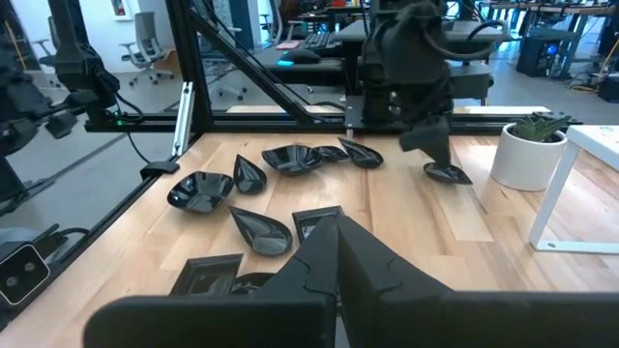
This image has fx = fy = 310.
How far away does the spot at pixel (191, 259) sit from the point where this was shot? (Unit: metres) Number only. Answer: 0.330
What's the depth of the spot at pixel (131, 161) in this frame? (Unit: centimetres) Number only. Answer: 244.7
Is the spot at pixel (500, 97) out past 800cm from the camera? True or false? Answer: False
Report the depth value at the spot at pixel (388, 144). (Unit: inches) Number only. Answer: 23.0
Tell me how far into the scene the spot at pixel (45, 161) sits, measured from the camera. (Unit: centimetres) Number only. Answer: 252.6
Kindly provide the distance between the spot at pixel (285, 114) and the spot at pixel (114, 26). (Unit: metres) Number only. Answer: 4.757
